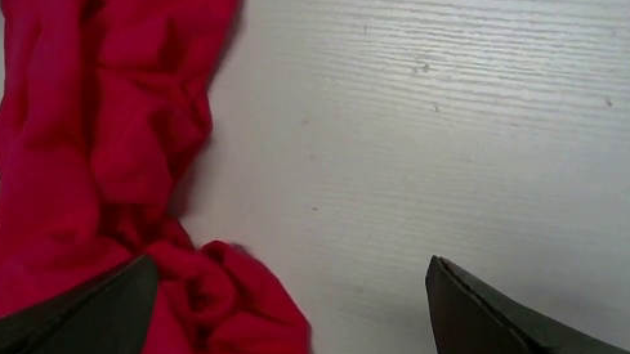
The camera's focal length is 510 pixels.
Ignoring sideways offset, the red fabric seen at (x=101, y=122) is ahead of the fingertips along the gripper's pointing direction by 142 millimeters.
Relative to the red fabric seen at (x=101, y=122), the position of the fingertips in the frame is lower.
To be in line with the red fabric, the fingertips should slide 118 millimeters left.
